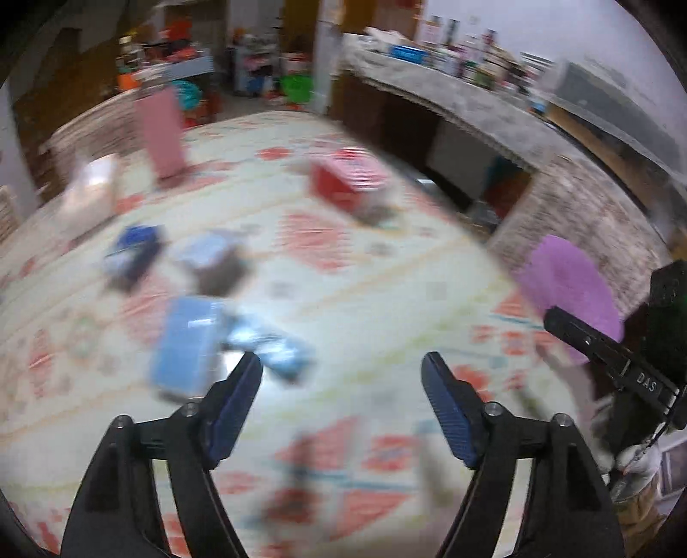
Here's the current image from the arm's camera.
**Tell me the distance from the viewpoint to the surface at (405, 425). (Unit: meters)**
Roughly 0.175 m.

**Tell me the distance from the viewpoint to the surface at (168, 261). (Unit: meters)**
Roughly 0.237 m.

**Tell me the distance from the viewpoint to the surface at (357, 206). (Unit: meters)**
Roughly 0.283 m.

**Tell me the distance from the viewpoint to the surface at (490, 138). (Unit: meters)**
Roughly 0.779 m.

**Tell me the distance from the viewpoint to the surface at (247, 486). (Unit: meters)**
Roughly 0.135 m.

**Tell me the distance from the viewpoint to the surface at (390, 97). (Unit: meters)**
Roughly 1.125 m.

